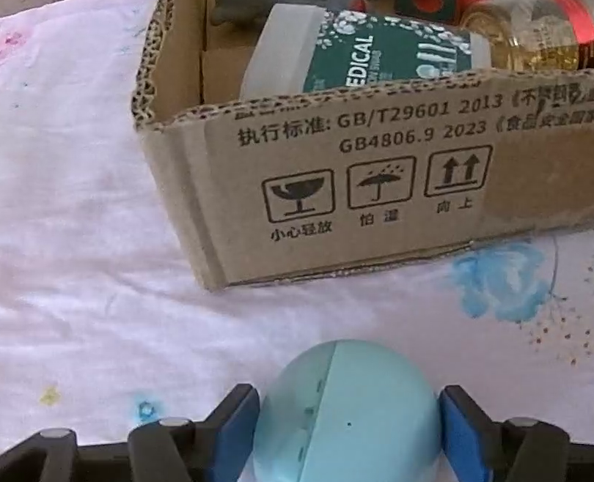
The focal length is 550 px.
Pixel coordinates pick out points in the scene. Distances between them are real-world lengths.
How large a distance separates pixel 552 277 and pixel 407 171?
0.074 meters

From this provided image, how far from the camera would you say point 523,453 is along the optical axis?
0.082 m

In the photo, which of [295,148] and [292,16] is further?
[292,16]

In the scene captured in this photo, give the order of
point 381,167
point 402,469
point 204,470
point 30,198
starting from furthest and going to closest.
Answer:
point 30,198
point 381,167
point 402,469
point 204,470

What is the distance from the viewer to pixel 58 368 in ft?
0.569

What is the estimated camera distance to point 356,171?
0.492 feet

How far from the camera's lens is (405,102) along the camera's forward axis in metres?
0.132

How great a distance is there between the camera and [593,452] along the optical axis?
0.284ft

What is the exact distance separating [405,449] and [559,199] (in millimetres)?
104

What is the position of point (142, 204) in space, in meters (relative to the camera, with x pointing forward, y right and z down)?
(0.216, -0.063, -0.015)

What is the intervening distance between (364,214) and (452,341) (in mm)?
51

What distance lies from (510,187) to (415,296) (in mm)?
48

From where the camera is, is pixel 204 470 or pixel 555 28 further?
pixel 555 28

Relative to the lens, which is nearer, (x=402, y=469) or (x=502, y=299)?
(x=402, y=469)

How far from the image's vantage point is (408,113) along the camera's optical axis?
0.444 ft

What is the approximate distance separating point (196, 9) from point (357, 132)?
0.145 m

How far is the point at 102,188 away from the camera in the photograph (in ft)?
0.732

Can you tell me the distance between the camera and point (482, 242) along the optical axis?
0.186 m

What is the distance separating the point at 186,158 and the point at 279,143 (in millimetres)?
24

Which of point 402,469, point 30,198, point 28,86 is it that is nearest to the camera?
point 402,469

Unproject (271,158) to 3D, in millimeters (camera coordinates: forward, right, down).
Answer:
(141, -7, -21)

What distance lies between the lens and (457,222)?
0.574 feet

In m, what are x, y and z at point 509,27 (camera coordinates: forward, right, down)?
(0.186, 0.079, -0.083)
